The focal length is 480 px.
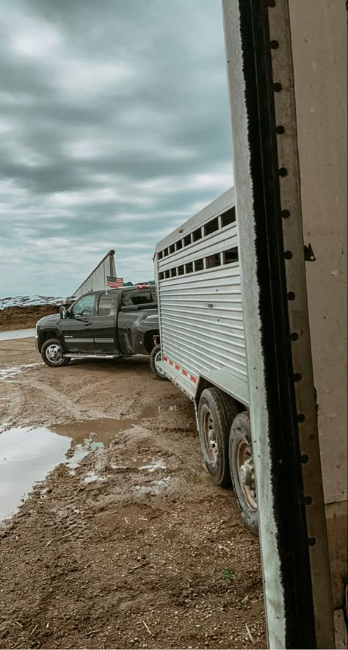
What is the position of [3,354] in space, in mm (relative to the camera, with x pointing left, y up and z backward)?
(6086, -1047, -17000)

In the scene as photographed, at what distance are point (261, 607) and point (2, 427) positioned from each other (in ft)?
18.8

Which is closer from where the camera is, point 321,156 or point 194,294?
point 321,156

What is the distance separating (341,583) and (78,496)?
3.62 metres

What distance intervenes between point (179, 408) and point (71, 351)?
572 centimetres

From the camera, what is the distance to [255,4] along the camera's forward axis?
5.65 ft

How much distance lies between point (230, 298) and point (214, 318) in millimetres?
704

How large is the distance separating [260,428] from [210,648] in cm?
166

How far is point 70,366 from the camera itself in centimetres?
1333

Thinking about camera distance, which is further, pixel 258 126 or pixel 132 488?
pixel 132 488

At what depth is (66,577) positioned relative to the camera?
3.47 m

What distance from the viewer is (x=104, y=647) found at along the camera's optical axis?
2762 mm

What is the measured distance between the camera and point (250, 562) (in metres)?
3.47

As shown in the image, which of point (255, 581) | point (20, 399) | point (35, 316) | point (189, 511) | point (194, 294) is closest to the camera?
point (255, 581)

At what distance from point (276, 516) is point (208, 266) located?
12.2 feet

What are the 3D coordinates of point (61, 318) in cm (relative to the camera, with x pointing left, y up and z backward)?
(302, 18, -1278)

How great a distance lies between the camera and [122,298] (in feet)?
39.1

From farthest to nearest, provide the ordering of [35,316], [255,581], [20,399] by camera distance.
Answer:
1. [35,316]
2. [20,399]
3. [255,581]

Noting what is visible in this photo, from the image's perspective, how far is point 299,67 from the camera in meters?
1.69

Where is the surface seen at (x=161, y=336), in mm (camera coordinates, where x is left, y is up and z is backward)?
(246, -211, -9141)

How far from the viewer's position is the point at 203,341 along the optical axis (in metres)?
5.60

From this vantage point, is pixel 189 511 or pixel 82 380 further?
pixel 82 380

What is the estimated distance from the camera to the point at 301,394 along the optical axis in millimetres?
1708
